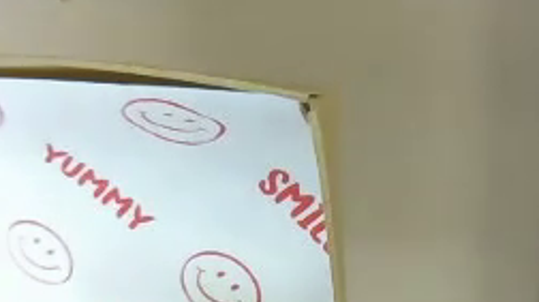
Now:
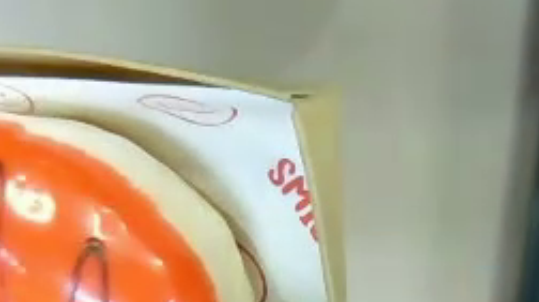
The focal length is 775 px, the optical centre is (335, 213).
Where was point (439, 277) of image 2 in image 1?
[491, 191]
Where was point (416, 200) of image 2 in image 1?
[463, 104]
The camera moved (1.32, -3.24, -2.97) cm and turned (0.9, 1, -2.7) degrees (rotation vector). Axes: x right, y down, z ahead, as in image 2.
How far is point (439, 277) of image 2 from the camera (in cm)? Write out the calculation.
Same point in image 1: (491, 191)
Lens distortion: small
With the camera's turn undone = (491, 191) rotated by (-0.9, -1, 2.7) degrees = (478, 210)
Shift in y = 210 - 277 = -67 px
Pixels from centre = 210 - 213 = -3 px
Depth = (focal length * move down - pixels from centre * move ahead) / shift = (775 * (-3.24) - (-3) * (-2.97)) / (-67) = (-2511 - 8.91) / (-67) = -2519.91 / (-67) = 37.6 cm
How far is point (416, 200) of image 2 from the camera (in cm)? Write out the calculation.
Same point in image 1: (463, 104)
Lens distortion: small
With the camera's turn undone = (463, 104) rotated by (-0.9, -1, 2.7) degrees = (454, 122)
Shift in y = 122 - 200 = -78 px
Pixels from centre = 122 - 213 = -91 px
Depth = (focal length * move down - pixels from centre * move ahead) / shift = (775 * (-3.24) - (-91) * (-2.97)) / (-78) = (-2511 - 270.27) / (-78) = -2781.27 / (-78) = 35.7 cm
